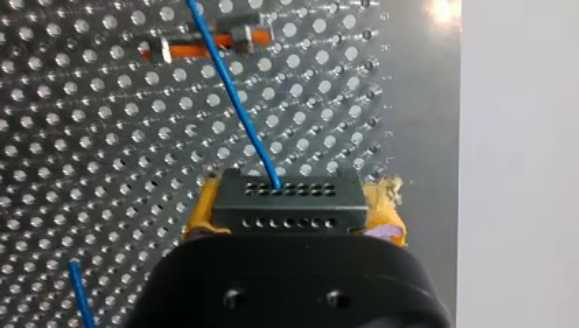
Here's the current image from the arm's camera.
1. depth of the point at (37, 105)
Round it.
Roughly 30 centimetres.
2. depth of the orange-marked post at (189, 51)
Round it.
Roughly 28 centimetres.
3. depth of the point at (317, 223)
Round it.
Roughly 12 centimetres.
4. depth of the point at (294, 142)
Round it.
Roughly 30 centimetres.
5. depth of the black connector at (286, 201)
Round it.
Roughly 12 centimetres.
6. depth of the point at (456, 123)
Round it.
Roughly 29 centimetres.
